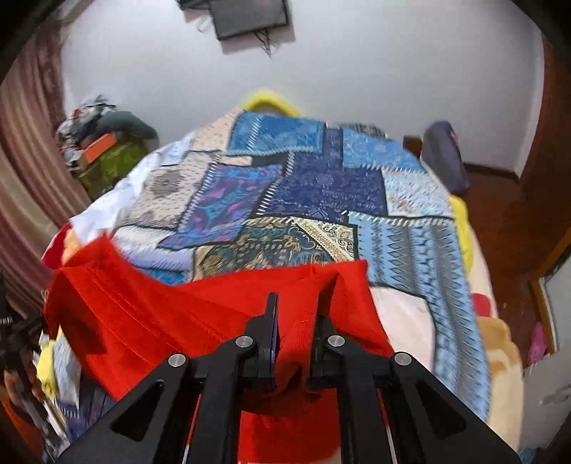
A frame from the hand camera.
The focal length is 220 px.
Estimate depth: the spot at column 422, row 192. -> 34.1 centimeters
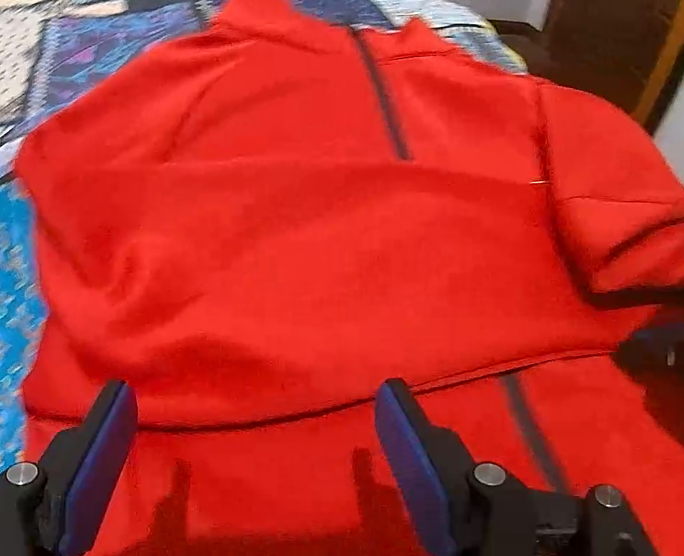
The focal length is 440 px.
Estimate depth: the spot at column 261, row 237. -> 25.7 centimeters
